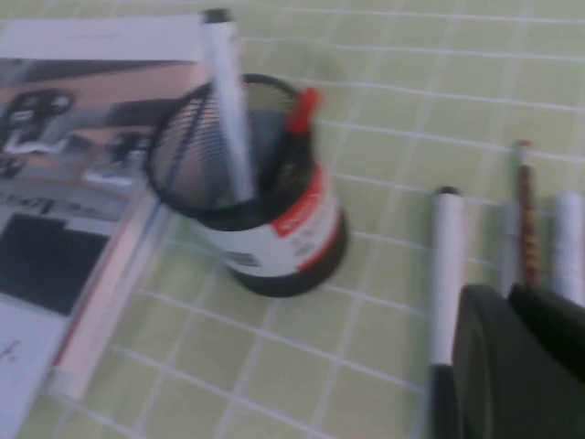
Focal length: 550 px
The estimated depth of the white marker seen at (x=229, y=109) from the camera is 11.4 inches.
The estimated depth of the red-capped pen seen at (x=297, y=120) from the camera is 10.0 inches.
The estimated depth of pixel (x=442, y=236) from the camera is 12.3 inches.
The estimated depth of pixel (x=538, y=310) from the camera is 3.9 inches.
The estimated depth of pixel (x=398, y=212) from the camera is 13.6 inches.
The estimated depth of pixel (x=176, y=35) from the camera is 15.3 inches.
